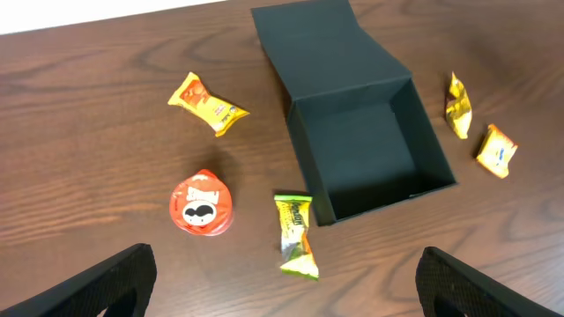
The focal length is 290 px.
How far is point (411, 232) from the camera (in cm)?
46.4
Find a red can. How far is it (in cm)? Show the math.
Pixel: (200, 208)
Edges: (175, 224), (228, 190)
Apparent size = sqrt((228 - 175)^2 + (224 - 190)^2) = 63 px
Actual size ≈ 7.1 cm
Distance = focal length * actual size / apparent size = 290 * 7.1 / 63 = 32.7 cm
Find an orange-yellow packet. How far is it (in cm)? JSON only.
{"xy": [220, 114], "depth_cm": 45.0}
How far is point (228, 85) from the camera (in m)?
0.496
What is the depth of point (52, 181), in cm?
41.9
